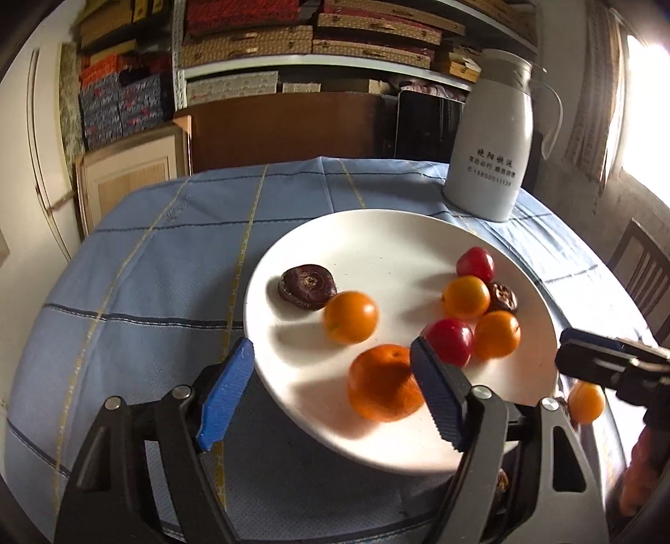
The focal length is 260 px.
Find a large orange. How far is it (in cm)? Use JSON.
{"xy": [380, 383], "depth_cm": 11.5}
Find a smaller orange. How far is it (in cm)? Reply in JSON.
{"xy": [351, 316], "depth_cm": 15.5}
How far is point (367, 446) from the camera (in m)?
0.106
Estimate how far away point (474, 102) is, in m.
0.292
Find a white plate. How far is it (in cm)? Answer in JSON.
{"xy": [377, 234], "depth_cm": 27.1}
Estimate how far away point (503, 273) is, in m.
0.222
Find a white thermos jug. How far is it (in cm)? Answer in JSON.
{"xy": [493, 142], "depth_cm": 29.6}
